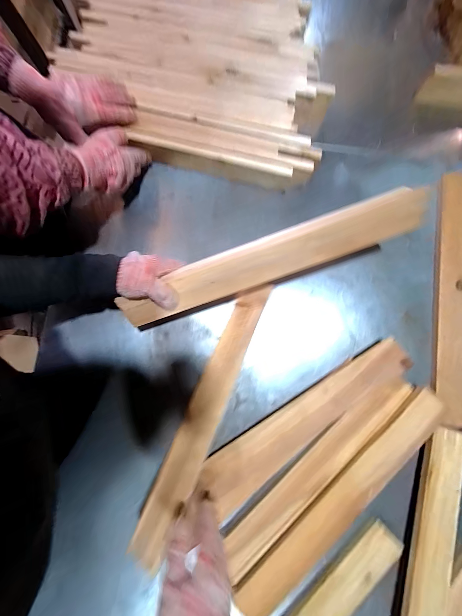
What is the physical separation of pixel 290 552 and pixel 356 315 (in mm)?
421

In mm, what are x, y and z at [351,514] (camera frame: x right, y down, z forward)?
(198, 340, 401)

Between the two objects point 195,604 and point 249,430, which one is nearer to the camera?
point 195,604

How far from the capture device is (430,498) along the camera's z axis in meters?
0.412

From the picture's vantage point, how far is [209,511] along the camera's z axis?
1.160ft

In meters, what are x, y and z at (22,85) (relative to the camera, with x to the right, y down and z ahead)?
(-0.339, -0.362, 0.396)

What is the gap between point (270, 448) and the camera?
0.408 metres

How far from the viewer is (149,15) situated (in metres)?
0.511

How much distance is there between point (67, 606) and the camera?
0.394 metres

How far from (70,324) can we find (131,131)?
0.389 m

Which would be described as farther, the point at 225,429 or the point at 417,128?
the point at 417,128

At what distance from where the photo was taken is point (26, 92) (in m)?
0.404

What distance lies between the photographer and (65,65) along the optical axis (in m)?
0.503

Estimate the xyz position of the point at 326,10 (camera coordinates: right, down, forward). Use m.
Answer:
(0.561, -1.749, 1.429)

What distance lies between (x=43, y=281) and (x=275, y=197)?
17.54 inches

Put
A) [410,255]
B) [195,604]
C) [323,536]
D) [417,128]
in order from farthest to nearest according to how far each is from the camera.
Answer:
[417,128] → [410,255] → [323,536] → [195,604]

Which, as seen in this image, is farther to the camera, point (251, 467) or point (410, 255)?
point (410, 255)

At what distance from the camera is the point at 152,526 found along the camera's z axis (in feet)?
1.280

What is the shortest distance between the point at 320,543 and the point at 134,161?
739 mm

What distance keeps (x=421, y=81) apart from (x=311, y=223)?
0.471 meters

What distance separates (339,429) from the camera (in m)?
0.424

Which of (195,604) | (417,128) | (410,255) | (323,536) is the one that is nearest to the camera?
(195,604)

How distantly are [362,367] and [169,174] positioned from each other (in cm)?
54.5
